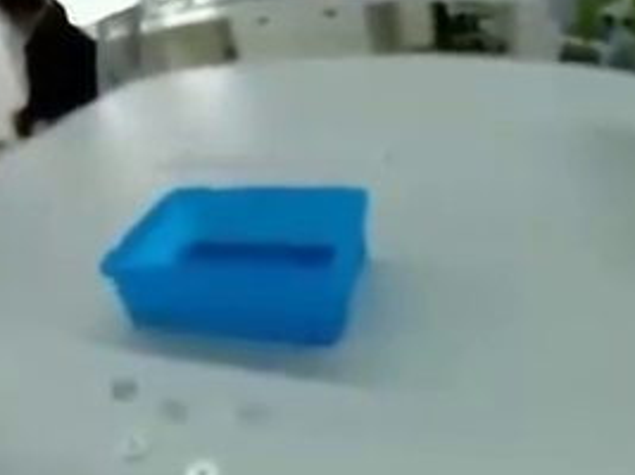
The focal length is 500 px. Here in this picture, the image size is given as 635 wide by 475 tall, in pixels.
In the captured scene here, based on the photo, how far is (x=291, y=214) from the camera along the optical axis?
1.334 feet

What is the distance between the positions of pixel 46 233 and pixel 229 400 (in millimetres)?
359

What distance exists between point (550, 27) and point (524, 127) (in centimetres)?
191.6

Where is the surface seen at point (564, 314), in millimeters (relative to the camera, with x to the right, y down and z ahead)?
(177, 49, 324)

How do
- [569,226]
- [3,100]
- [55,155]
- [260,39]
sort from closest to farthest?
[569,226]
[55,155]
[260,39]
[3,100]

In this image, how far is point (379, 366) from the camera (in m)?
0.303

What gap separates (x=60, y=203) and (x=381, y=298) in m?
0.447

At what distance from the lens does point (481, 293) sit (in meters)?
0.354

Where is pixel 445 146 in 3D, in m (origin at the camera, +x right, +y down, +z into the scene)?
(0.157, -0.110, 0.589)

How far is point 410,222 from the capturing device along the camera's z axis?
1.467 feet

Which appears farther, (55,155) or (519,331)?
(55,155)

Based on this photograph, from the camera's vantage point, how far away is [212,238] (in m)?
0.437

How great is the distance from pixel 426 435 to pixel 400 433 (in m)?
0.015

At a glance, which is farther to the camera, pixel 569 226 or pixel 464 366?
pixel 569 226

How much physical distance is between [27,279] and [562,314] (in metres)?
0.473

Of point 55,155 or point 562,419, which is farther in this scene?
point 55,155

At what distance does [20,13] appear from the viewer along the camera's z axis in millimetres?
1372

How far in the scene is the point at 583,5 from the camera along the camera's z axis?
6.024 feet

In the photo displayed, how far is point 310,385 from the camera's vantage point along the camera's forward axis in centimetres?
29.5

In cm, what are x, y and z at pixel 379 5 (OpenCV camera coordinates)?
(34.6, -114.3, 230.8)

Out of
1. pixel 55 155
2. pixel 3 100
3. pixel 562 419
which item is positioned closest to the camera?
pixel 562 419

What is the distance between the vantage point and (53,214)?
559 millimetres

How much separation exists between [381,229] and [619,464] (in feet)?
0.912
